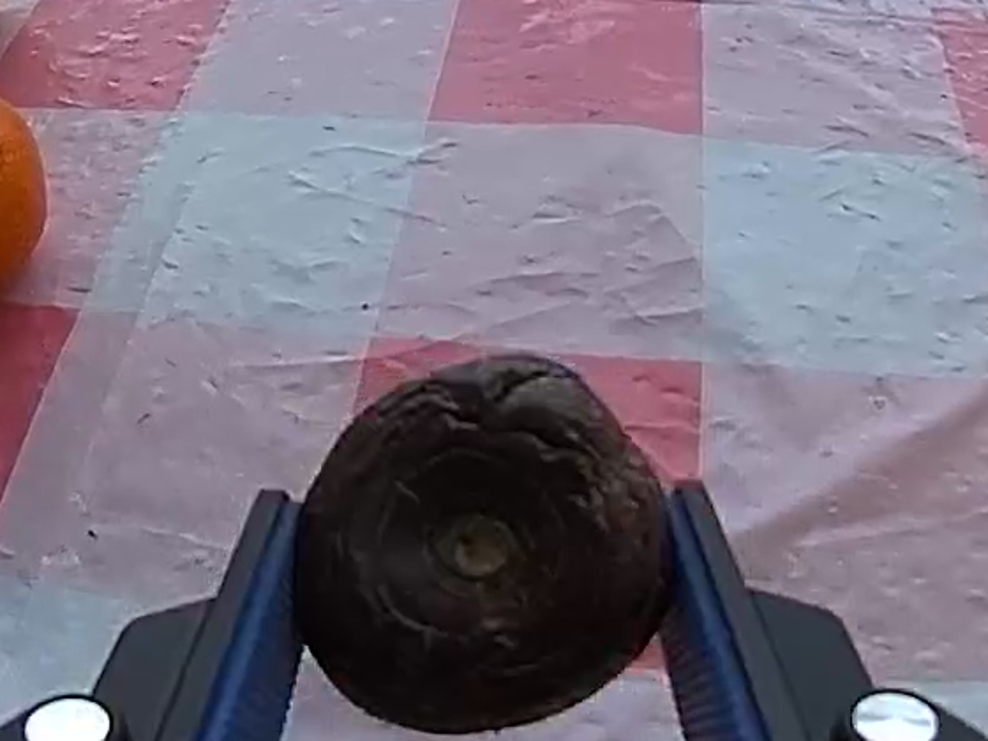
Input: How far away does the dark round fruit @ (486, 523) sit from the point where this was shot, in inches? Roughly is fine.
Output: about 4 in
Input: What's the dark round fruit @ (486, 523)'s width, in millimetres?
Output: about 39 mm
